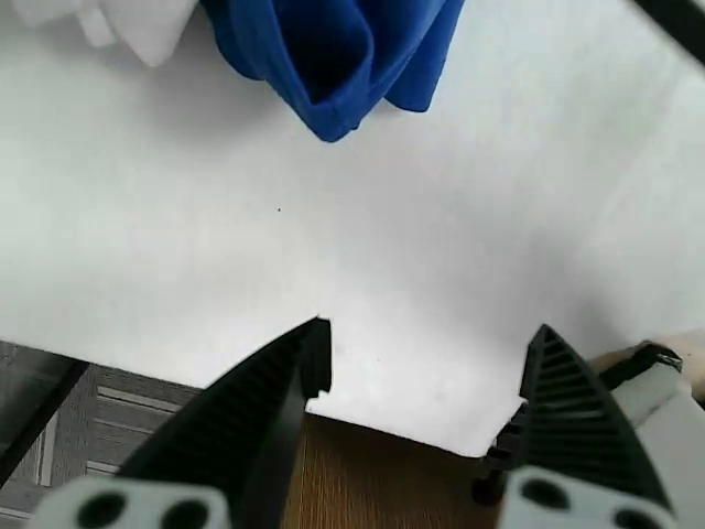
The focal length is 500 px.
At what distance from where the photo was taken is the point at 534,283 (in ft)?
0.68

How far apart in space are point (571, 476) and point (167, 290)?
0.543ft

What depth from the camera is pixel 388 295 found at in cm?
20.6

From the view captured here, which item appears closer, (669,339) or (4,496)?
(669,339)

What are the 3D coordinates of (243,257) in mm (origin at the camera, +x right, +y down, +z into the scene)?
(-43, -2, 196)

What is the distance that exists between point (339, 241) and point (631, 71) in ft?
0.39

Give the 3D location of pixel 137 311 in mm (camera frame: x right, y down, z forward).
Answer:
(-88, 20, 204)

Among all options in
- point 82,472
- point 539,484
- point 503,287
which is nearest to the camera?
point 539,484

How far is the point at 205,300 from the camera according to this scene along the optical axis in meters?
0.20

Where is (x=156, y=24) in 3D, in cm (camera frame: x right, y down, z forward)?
(-5.5, -6.7, 14.1)

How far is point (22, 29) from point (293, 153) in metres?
0.09

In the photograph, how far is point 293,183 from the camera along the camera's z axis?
0.18m

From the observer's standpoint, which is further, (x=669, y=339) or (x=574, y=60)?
(x=669, y=339)

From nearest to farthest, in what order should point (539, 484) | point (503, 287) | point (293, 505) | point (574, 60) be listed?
point (539, 484) → point (574, 60) → point (503, 287) → point (293, 505)

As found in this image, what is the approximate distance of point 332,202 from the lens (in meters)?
0.19

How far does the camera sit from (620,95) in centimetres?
17.4

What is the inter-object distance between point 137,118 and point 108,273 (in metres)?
0.06

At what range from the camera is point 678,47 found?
168mm

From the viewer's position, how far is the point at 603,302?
21.2 cm

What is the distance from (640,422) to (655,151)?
0.12 m

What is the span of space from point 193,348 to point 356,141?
0.11 meters

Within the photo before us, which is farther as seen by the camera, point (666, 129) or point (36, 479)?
point (36, 479)

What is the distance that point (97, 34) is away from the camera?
0.14 meters
